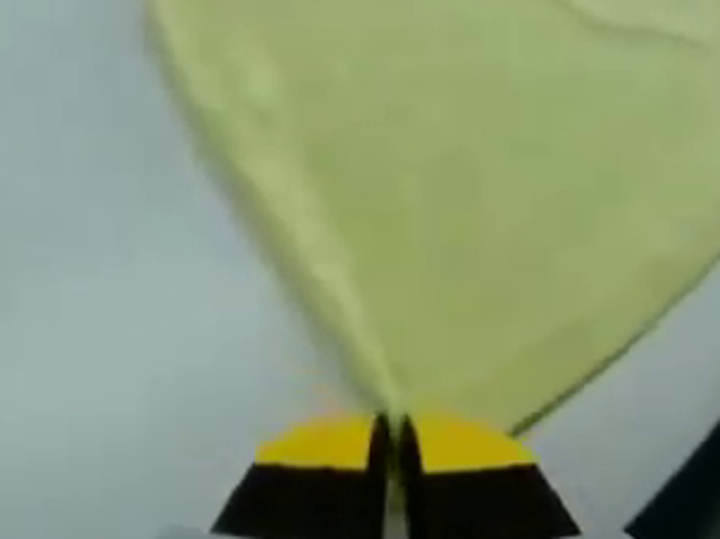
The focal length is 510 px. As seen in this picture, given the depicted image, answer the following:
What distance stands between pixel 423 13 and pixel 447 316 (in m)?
0.129

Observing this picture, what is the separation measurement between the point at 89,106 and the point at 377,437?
16.0cm

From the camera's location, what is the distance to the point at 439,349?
138 mm

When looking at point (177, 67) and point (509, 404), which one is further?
point (177, 67)

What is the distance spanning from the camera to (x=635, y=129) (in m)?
0.179

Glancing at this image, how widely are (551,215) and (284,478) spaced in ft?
0.384

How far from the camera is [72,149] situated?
0.162 meters

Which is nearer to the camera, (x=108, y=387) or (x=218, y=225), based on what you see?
(x=108, y=387)

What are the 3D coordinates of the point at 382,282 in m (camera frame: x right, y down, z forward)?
(0.006, 0.004, 0.144)

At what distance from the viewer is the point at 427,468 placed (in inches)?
3.60

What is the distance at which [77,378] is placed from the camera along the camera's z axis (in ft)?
0.428

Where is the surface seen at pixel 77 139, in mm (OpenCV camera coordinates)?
(-106, -45, 164)

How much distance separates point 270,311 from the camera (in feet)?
0.469

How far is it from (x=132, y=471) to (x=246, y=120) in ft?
0.379

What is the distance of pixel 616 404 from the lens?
13.6 centimetres

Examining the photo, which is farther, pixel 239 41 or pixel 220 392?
pixel 239 41

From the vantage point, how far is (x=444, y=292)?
0.474 ft

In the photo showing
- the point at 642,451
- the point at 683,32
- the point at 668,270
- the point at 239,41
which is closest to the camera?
the point at 642,451

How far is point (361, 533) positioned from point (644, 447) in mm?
103

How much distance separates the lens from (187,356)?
0.448ft

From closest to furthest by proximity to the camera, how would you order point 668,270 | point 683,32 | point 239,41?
point 668,270 → point 239,41 → point 683,32

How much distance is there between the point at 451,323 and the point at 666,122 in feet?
0.453

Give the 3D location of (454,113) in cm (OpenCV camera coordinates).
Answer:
(3.3, -5.4, 16.9)
